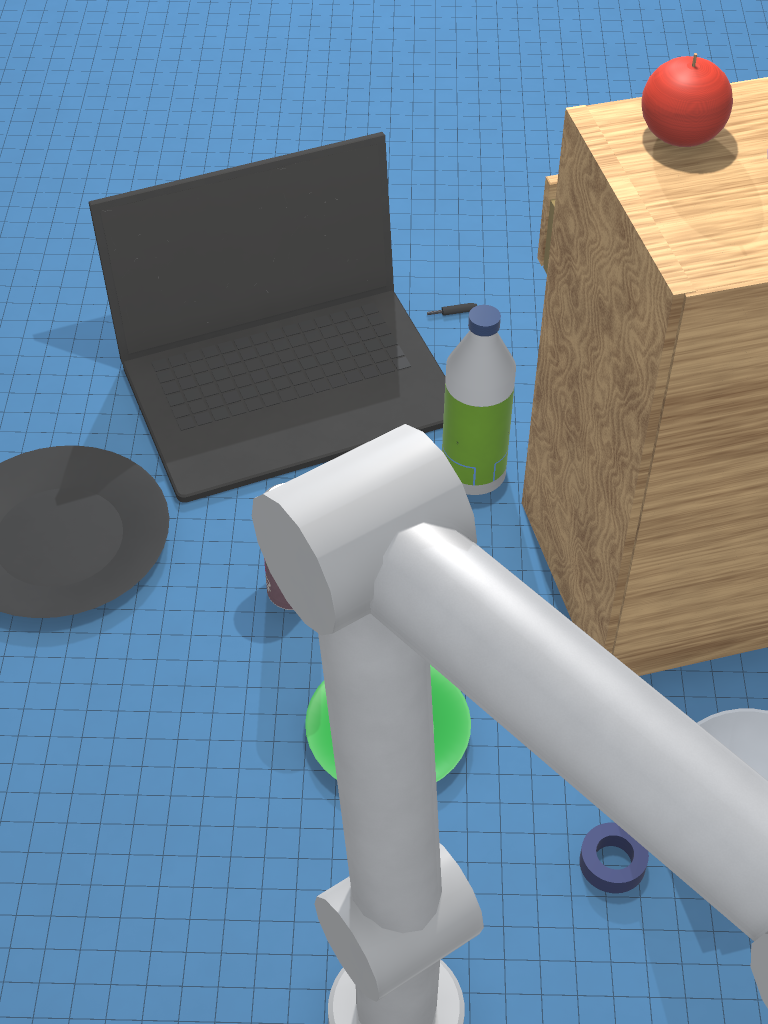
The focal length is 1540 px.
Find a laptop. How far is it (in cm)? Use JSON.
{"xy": [264, 315], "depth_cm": 172.5}
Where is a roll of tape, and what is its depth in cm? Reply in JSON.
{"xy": [606, 874], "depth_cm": 128.8}
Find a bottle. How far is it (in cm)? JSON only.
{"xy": [479, 404], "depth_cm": 148.4}
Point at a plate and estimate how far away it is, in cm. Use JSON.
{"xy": [75, 529], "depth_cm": 154.8}
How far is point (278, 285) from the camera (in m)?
1.71
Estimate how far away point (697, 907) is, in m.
1.29
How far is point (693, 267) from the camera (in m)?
1.09
